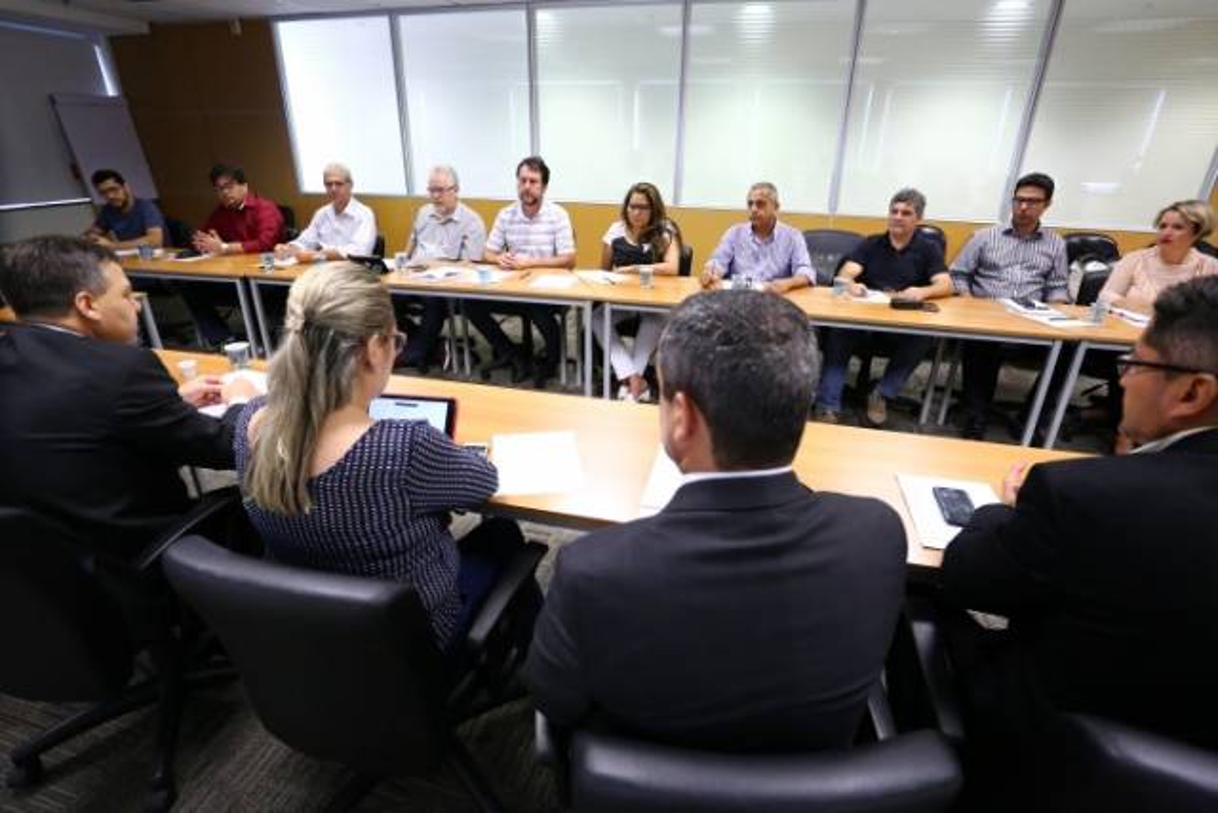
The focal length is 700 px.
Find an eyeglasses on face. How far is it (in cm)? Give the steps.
Position in the image: (1159, 366)
Edges: (1118, 362), (1217, 374)
Apparent span = sqrt((1217 - 1118)**2 + (374 - 362)**2) = 100 px
Physical span ~ 15.0 cm
Depth = focal length * physical span / apparent span = 700 * 15.0 / 100 = 105.0 cm
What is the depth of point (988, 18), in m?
4.128
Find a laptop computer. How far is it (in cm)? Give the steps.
Position in the image: (417, 410)
Edges: (372, 404), (455, 416)
Apparent span = sqrt((455 - 372)**2 + (416 - 404)**2) = 84 px
Physical span ~ 20.2 cm
Depth = focal length * physical span / apparent span = 700 * 20.2 / 84 = 168.3 cm
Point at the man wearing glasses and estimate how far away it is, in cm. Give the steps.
Position in the image: (1011, 278)
Edges: (963, 435), (1040, 174)
Apparent span = sqrt((1040 - 963)**2 + (435 - 174)**2) = 272 px
Physical span ~ 118.8 cm
Depth = focal length * physical span / apparent span = 700 * 118.8 / 272 = 305.7 cm
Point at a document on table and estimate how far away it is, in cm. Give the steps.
Position in the image: (929, 507)
Edges: (910, 511), (996, 494)
Apparent span = sqrt((996 - 910)**2 + (511 - 494)**2) = 88 px
Physical span ~ 17.2 cm
Depth = focal length * physical span / apparent span = 700 * 17.2 / 88 = 136.8 cm
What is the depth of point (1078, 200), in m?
4.382
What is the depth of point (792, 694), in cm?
83.9
